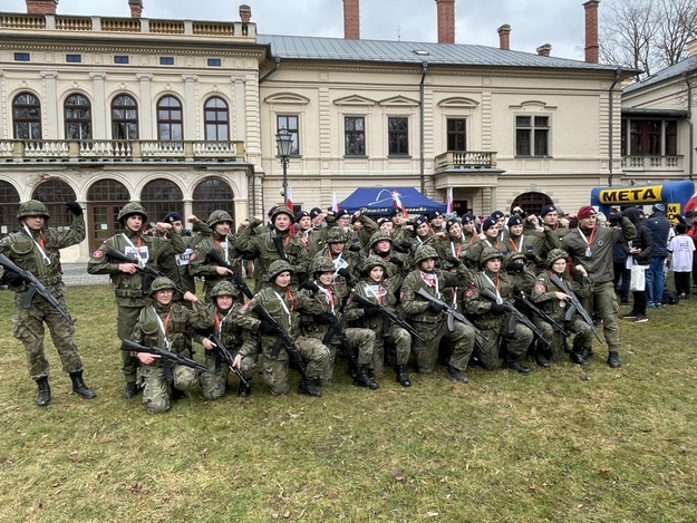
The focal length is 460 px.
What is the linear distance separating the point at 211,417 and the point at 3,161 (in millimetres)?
22550

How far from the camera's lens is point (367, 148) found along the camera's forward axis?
26008mm

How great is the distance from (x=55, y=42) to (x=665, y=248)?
85.1ft

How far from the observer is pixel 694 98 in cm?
2806

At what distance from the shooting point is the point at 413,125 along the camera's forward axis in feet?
85.9

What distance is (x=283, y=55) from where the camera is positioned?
982 inches

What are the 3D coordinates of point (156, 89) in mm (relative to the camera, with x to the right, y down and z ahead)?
(-9572, -8590, 23218)

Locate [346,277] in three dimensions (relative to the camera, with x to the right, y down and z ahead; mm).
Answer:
(-27, 214, 6401)

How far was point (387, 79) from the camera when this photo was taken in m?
25.7

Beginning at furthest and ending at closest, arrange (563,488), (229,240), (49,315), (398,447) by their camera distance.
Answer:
1. (229,240)
2. (49,315)
3. (398,447)
4. (563,488)

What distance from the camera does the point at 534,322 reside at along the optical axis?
640cm

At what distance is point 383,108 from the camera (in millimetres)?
25857

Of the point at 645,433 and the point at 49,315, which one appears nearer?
the point at 645,433

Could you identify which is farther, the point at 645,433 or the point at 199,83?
the point at 199,83

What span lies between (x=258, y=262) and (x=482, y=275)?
3302 millimetres

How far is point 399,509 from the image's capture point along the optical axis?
3380 millimetres

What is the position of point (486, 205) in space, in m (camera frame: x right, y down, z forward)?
(7.87, -3.17, 26.05)

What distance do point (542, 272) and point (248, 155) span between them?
19839 millimetres

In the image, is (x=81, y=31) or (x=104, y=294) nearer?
(x=104, y=294)

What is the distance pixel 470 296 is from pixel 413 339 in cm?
101

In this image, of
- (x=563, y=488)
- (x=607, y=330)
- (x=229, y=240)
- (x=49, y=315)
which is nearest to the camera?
(x=563, y=488)

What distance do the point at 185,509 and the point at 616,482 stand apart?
3294mm

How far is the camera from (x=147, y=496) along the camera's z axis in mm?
3613
